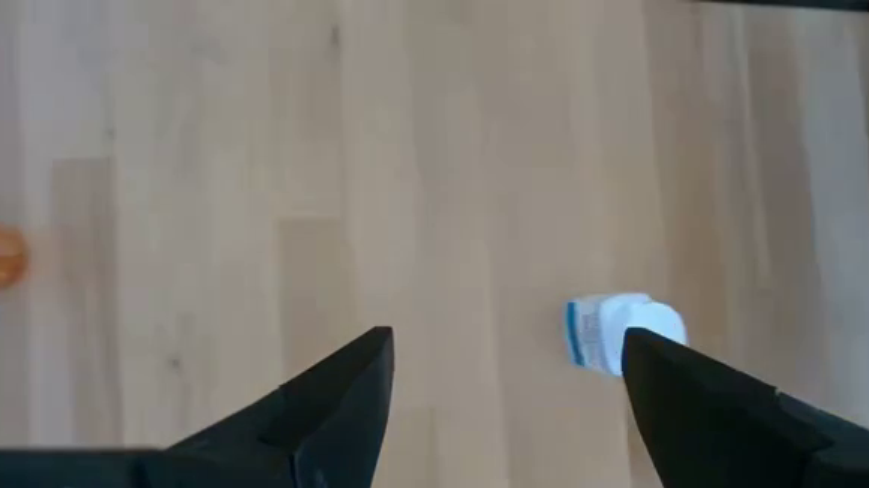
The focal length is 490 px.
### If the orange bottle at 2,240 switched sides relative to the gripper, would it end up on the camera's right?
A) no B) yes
B)

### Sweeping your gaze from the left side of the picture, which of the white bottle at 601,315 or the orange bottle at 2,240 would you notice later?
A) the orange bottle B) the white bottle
B)

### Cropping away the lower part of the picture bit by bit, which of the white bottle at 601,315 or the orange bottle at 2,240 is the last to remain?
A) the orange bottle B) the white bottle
A)

